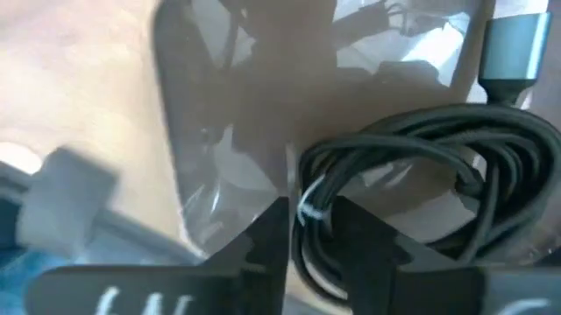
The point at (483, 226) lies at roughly 9.3 centimetres from the camera.
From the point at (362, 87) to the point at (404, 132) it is 2.6 centimetres.
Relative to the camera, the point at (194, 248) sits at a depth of 14.8 centimetres.
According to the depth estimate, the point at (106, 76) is 10.6 centimetres from the camera.
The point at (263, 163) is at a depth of 12.3 centimetres.
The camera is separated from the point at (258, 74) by 10.5 centimetres.
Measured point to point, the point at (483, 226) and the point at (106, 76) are 14.4 centimetres apart.
